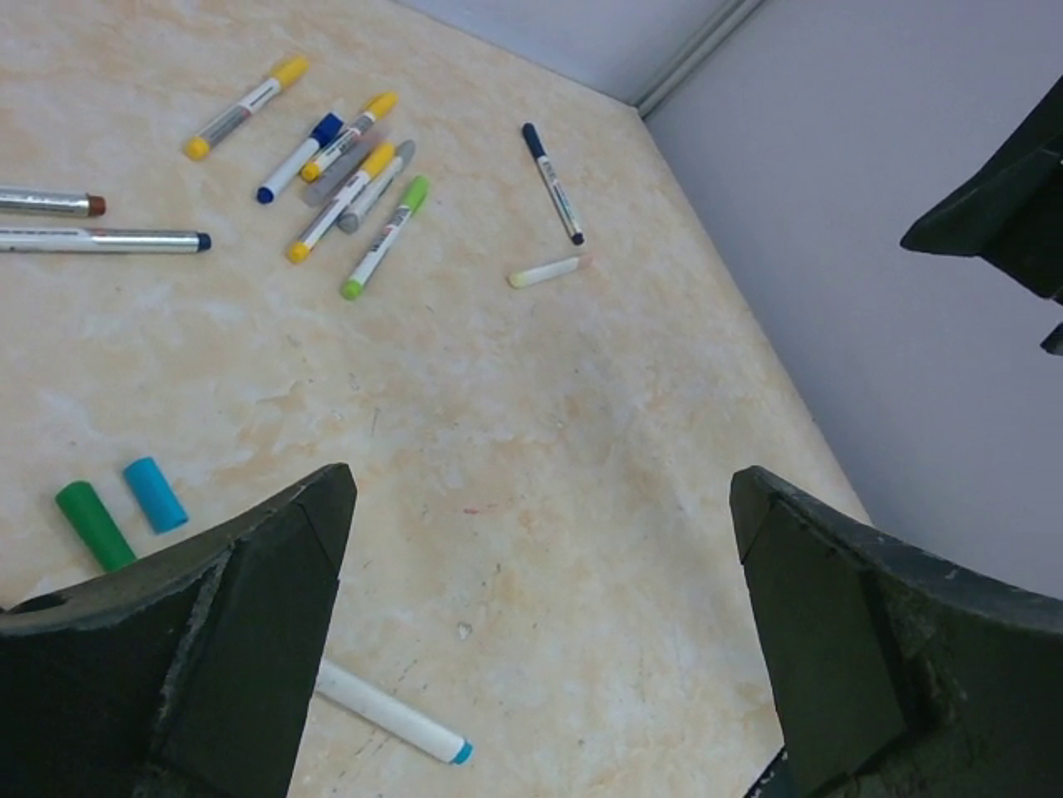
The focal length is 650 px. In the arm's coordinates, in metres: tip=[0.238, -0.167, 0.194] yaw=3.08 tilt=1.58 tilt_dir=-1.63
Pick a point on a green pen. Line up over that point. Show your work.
Green pen: at (416, 195)
Going straight down, the gripper lands at: (270, 679)
Offset right in the picture ~ 0.007 m
Offset up in the picture ~ 0.329 m
Picture right, in the arm's axes = (cos(yaw), sin(yaw)) = (cos(3.08), sin(3.08)) = (-0.998, 0.062)
Picture up, in the arm's axes = (-sin(yaw), cos(yaw)) = (-0.062, -0.998)
Move = offset right * picture right + offset up * picture up = 0.007 * (-0.998, 0.062) + 0.329 * (-0.062, -0.998) = (-0.027, -0.328) m
Target = tip + move = (0.238, -0.167) + (-0.027, -0.328) = (0.211, -0.495) m
Length of the move = sqrt((-0.027)**2 + (-0.328)**2) = 0.329 m
Lined up already (within 0.02 m)? 0.329 >= 0.02, so no
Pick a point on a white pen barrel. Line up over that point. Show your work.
White pen barrel: at (338, 685)
Going straight down, the gripper lands at: (270, 679)
Offset right in the picture ~ 0.028 m
Offset up in the picture ~ 0.002 m
Picture right, in the arm's axes = (cos(yaw), sin(yaw)) = (cos(3.08), sin(3.08)) = (-0.998, 0.062)
Picture up, in the arm's axes = (-sin(yaw), cos(yaw)) = (-0.062, -0.998)
Move = offset right * picture right + offset up * picture up = 0.028 * (-0.998, 0.062) + 0.002 * (-0.062, -0.998) = (-0.028, 0.000) m
Target = tip + move = (0.238, -0.167) + (-0.028, 0.000) = (0.210, -0.167) m
Length of the move = sqrt((-0.028)**2 + 0.000**2) = 0.028 m
Lined up already (within 0.02 m)? 0.028 >= 0.02, so no
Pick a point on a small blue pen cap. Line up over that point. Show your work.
Small blue pen cap: at (145, 481)
Going straight down, the gripper lands at: (270, 679)
Offset right in the picture ~ -0.072 m
Offset up in the picture ~ 0.060 m
Picture right, in the arm's axes = (cos(yaw), sin(yaw)) = (cos(3.08), sin(3.08)) = (-0.998, 0.062)
Picture up, in the arm's axes = (-sin(yaw), cos(yaw)) = (-0.062, -0.998)
Move = offset right * picture right + offset up * picture up = -0.072 * (-0.998, 0.062) + 0.060 * (-0.062, -0.998) = (0.068, -0.064) m
Target = tip + move = (0.238, -0.167) + (0.068, -0.064) = (0.306, -0.231) m
Length of the move = sqrt(0.068**2 + (-0.064)**2) = 0.093 m
Lined up already (within 0.02 m)? 0.093 >= 0.02, so no
